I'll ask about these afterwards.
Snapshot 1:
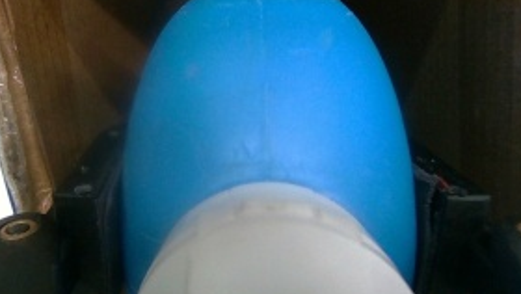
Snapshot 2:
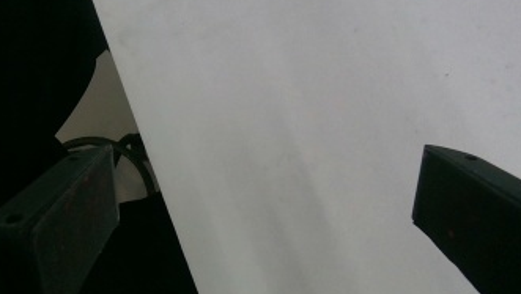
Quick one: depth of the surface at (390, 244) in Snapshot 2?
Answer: Approximately 18.5 centimetres
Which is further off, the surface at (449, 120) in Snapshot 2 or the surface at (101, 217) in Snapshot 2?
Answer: The surface at (449, 120) in Snapshot 2
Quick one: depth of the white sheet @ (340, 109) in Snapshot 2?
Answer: Approximately 19.4 centimetres
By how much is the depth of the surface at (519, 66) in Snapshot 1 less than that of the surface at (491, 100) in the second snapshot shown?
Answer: 11.1 centimetres
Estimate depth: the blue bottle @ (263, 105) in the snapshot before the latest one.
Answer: Approximately 7.0 centimetres
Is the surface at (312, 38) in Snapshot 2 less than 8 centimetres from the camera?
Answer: No
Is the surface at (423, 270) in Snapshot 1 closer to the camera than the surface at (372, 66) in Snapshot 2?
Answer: Yes
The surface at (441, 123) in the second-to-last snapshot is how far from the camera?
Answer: Approximately 9.2 centimetres
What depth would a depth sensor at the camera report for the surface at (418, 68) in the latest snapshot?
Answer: Approximately 19.5 centimetres
